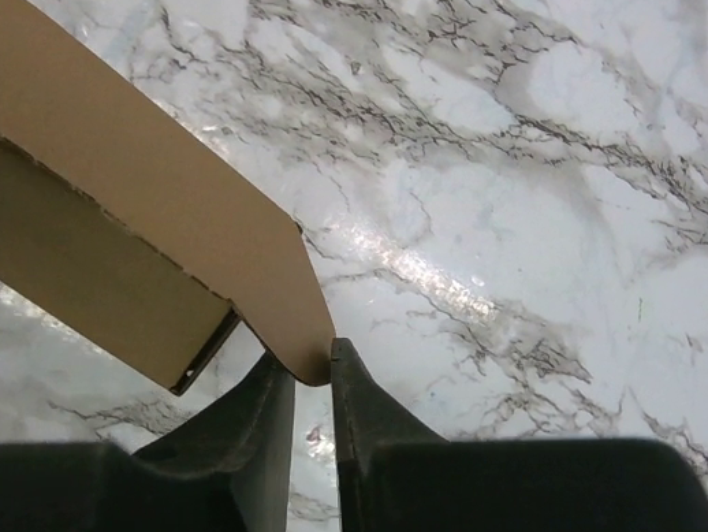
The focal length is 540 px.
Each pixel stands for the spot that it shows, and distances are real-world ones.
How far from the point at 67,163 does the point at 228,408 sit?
6.9cm

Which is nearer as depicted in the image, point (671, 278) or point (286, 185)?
point (286, 185)

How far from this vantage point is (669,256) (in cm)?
30.3

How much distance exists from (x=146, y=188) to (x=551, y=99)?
0.751ft

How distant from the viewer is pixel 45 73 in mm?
135

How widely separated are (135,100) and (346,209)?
129mm

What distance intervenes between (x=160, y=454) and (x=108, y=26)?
23.4 centimetres

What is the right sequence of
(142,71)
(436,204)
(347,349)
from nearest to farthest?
1. (347,349)
2. (142,71)
3. (436,204)

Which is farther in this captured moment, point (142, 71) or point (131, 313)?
point (142, 71)

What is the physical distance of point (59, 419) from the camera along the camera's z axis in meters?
0.24

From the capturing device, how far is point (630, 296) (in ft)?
0.98

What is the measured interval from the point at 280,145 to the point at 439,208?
8.6cm

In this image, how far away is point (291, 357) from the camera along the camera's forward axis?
13.5 centimetres

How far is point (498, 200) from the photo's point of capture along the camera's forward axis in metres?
0.28

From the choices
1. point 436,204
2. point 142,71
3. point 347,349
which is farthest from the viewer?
point 436,204

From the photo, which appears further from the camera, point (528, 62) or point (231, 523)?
point (528, 62)

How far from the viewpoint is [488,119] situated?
28.0cm

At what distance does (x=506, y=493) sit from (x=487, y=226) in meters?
0.26

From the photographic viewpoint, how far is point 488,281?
0.28 meters

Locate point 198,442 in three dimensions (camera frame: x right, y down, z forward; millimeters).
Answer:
(-23, 26, 79)

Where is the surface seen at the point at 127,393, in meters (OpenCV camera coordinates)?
(-0.108, 0.061, 0.250)

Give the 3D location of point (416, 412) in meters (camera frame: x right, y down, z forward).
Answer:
(0.032, 0.076, 0.278)

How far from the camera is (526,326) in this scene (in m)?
0.29
